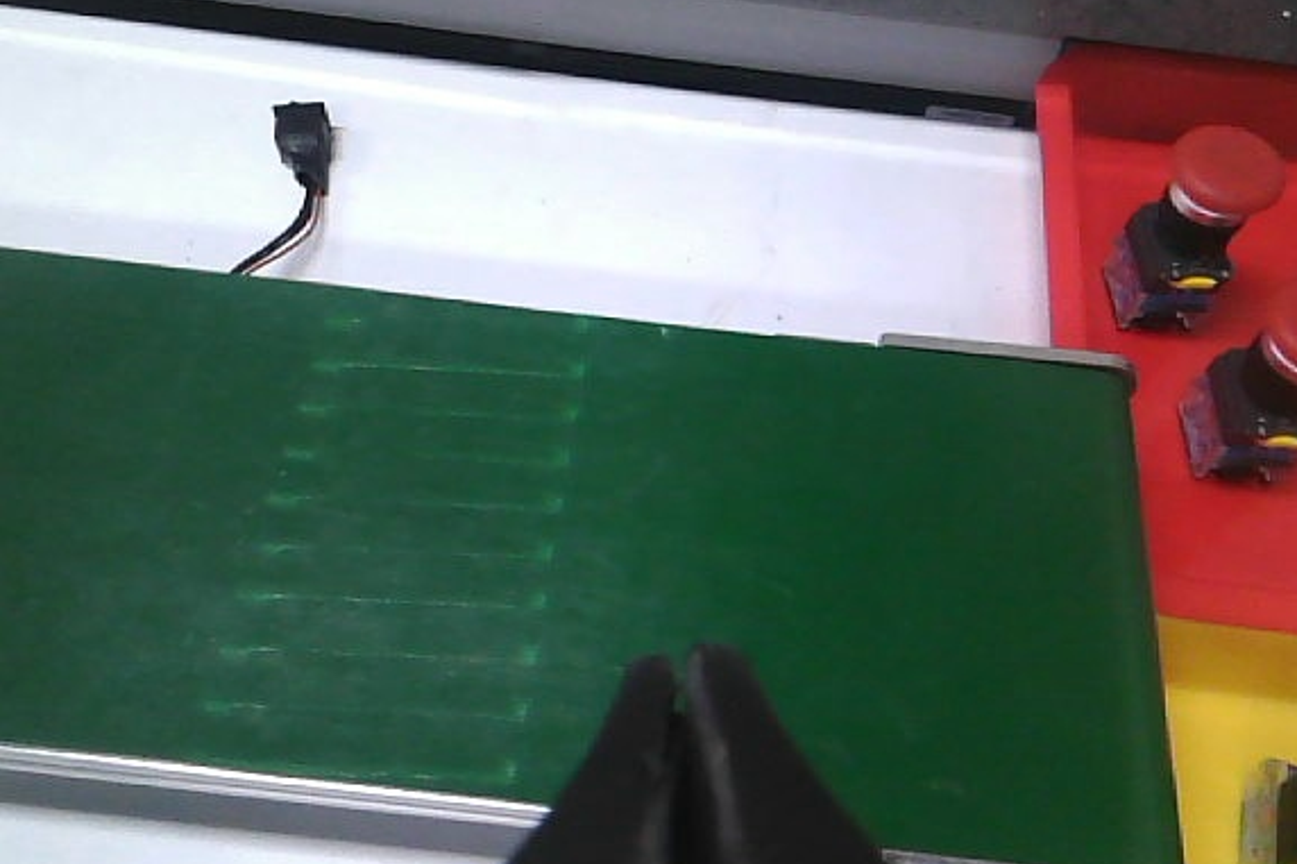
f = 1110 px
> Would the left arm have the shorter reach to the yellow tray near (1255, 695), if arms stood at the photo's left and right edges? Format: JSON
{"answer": "no"}
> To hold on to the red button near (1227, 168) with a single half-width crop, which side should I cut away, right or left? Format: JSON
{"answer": "left"}
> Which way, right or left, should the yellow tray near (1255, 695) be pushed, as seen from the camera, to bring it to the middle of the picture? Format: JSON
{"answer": "left"}
